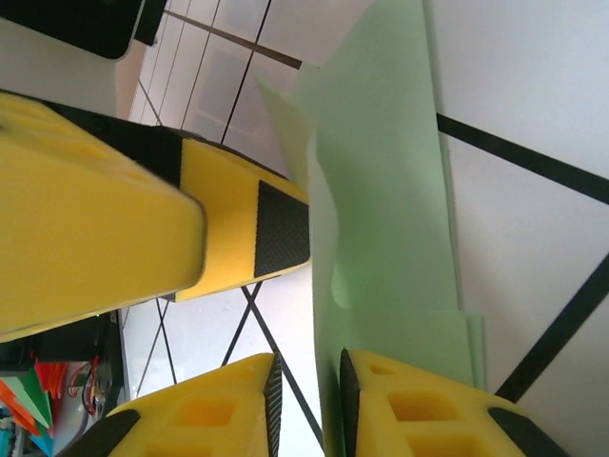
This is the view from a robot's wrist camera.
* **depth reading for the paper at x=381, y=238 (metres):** 0.111
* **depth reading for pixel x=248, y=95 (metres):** 0.207
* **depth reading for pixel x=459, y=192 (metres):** 0.092
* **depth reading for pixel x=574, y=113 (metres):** 0.074
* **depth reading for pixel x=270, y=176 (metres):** 0.125
